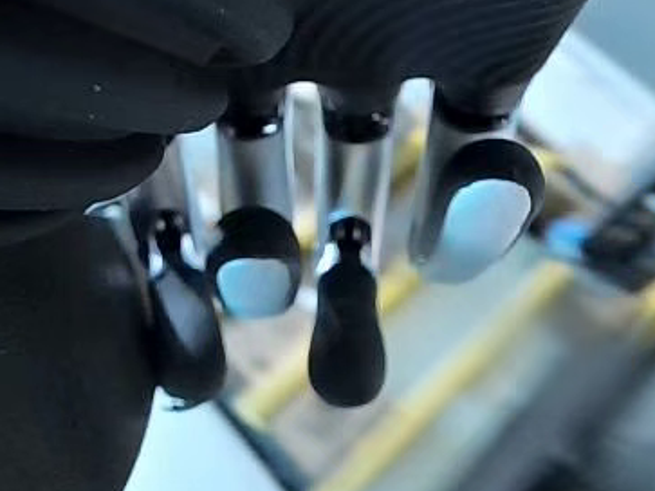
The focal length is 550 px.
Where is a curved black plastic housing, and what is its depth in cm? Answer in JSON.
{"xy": [255, 260], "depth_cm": 11.3}
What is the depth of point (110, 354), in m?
0.095
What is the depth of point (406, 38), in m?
0.082
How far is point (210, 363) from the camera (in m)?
0.107
